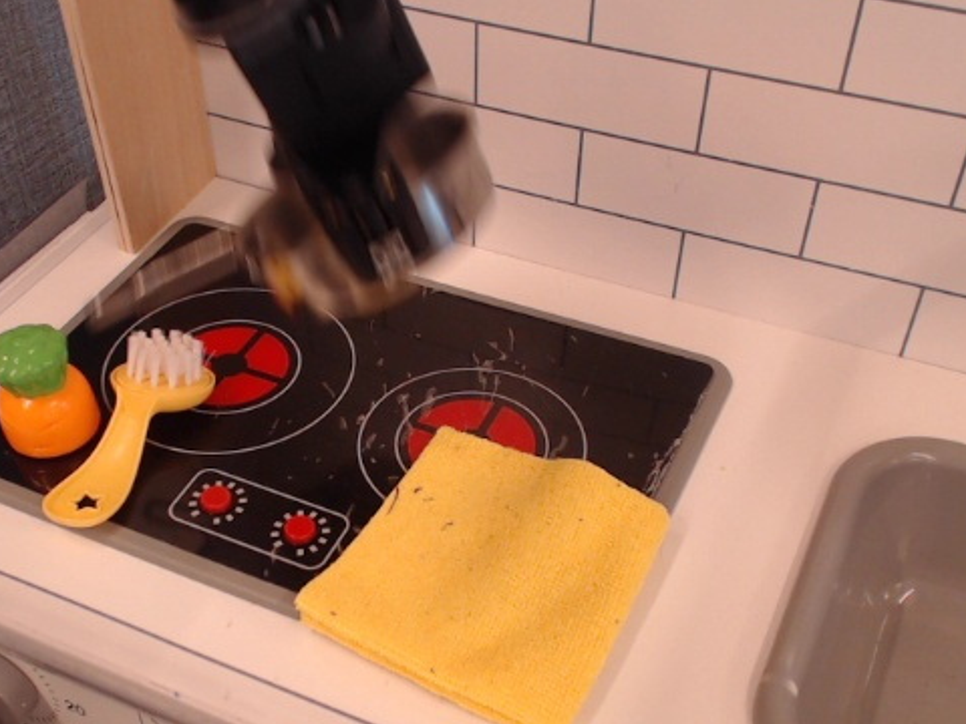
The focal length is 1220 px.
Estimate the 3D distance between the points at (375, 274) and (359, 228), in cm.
2.9
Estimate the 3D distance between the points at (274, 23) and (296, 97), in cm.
2.7
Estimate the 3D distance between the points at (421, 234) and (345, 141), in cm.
4.8
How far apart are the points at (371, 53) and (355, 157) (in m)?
0.030
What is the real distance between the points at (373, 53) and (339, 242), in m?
0.058
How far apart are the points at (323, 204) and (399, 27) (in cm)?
5.5
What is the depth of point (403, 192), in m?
0.372
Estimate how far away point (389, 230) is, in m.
0.347
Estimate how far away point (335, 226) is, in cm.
37.2
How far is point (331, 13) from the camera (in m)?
0.332
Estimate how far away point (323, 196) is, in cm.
36.5
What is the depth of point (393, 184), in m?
0.369
